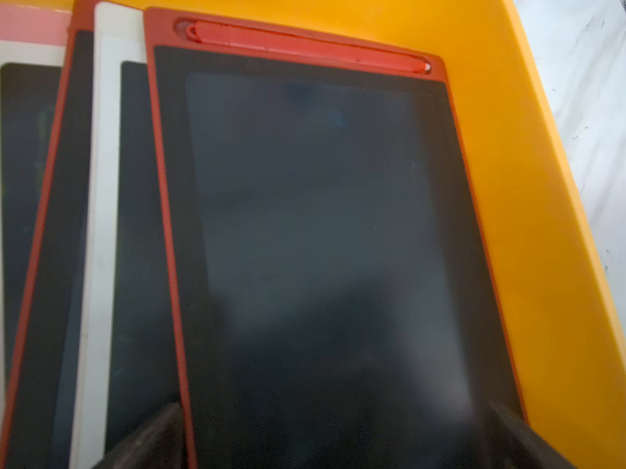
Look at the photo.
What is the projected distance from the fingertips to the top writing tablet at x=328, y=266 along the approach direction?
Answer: 4.5 centimeters
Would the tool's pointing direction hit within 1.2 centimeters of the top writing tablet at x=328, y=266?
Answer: No
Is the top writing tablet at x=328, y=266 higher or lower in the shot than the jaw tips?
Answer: Higher
